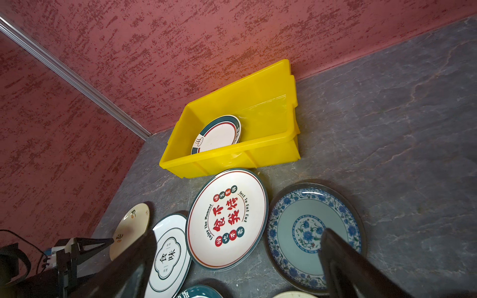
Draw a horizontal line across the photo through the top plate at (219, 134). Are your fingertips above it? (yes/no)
no
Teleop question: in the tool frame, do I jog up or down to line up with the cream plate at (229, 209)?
down
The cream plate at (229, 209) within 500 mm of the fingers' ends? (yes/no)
yes
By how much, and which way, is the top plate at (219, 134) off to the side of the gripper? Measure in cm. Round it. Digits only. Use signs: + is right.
-5
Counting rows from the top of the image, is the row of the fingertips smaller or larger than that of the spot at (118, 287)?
smaller
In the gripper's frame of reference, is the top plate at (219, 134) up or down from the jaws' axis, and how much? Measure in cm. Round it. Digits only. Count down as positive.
13
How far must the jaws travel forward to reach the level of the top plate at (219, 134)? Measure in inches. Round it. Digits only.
17
